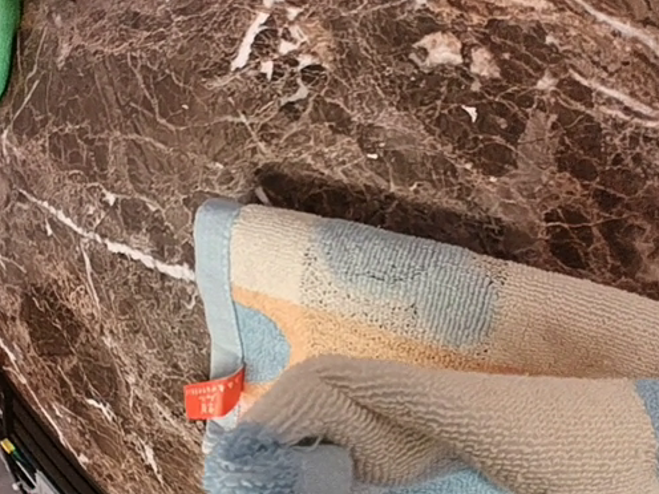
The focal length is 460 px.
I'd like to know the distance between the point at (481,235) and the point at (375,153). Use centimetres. 4
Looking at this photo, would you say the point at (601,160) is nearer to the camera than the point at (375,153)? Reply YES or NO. YES.
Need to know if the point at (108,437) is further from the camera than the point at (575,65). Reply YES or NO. YES.
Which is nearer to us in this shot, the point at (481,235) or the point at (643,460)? point at (643,460)
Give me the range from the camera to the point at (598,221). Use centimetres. 12
